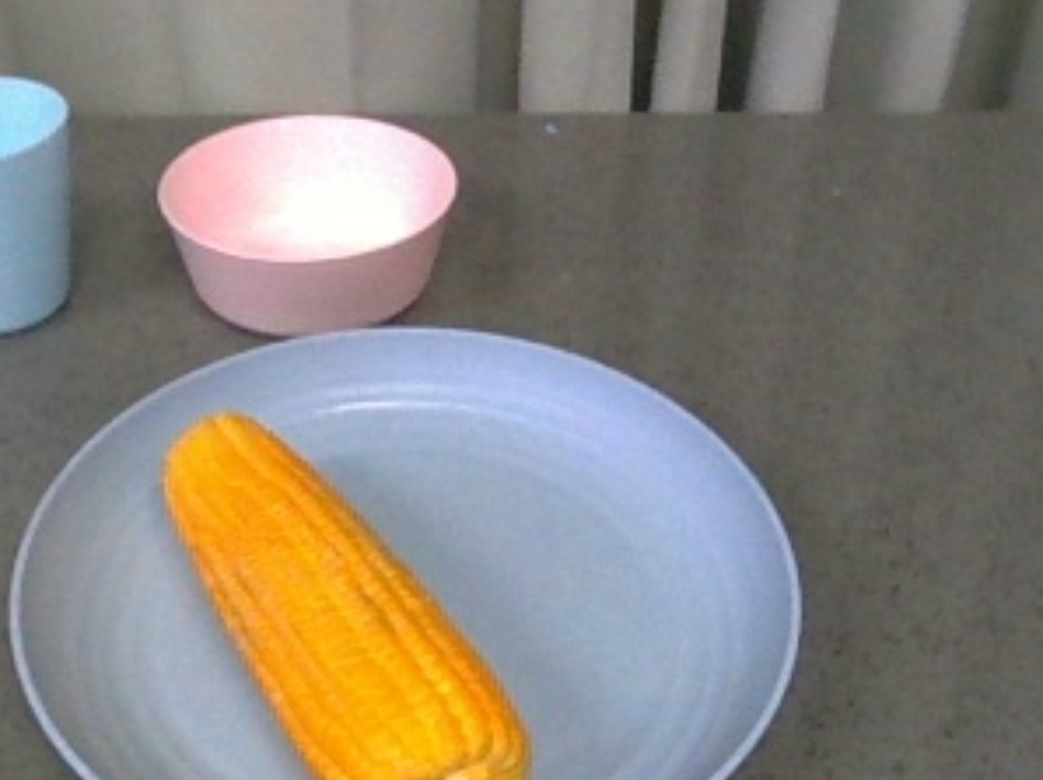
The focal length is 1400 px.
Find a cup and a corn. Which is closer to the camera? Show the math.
Cup: at (15, 229), depth ≈ 52.9 cm
Corn: at (386, 701), depth ≈ 33.9 cm
Compare the depths: 33.9 < 52.9
Closer to the camera: corn
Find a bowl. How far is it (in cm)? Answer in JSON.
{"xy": [309, 218], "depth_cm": 61.4}
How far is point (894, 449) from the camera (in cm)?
49.1
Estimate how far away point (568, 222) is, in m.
0.634
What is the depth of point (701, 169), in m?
0.680
